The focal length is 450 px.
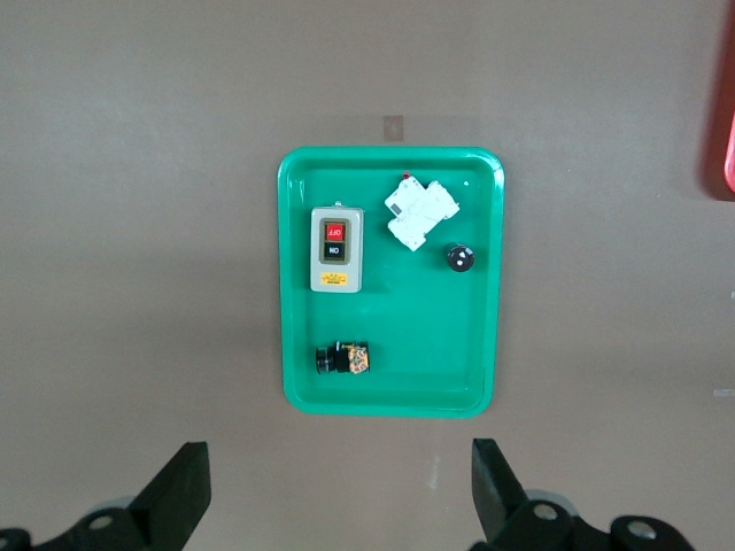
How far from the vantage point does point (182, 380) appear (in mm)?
604

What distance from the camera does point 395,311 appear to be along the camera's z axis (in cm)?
57.0

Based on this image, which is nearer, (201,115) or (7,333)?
(201,115)

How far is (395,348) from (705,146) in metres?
0.44

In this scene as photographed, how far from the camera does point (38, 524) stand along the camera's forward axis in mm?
659

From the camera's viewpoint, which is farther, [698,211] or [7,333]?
[7,333]

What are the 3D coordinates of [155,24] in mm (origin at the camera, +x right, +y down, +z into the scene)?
(-255, -303, 523)

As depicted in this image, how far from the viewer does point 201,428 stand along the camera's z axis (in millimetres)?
615

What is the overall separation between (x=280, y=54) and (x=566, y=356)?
0.51 m

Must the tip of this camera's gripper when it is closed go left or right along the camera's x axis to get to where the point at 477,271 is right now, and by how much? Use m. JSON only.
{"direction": "right", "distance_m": 0.140}

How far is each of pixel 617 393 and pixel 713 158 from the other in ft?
1.00

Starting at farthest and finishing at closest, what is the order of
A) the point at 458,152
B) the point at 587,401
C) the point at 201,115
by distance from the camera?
the point at 587,401
the point at 201,115
the point at 458,152

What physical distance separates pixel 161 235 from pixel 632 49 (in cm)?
60.4

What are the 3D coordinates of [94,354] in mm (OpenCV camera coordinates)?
(-378, 101, 604)

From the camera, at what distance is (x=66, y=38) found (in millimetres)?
532

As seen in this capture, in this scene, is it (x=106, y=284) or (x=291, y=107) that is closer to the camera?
(x=291, y=107)

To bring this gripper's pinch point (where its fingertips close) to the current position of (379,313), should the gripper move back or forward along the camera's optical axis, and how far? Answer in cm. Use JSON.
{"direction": "forward", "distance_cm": 40.7}

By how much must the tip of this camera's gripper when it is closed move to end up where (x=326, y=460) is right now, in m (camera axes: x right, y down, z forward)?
(-0.051, 0.187, 0.449)

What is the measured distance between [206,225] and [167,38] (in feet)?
0.74

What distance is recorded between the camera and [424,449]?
601mm

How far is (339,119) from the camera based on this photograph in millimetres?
530

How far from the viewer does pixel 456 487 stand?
60.9cm

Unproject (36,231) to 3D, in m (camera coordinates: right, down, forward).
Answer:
(-0.439, -0.064, 0.577)

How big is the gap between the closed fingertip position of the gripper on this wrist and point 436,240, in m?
0.41

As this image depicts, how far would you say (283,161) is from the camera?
51.7 cm

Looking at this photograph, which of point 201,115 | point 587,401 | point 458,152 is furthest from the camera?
point 587,401

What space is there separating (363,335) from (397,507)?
0.836ft
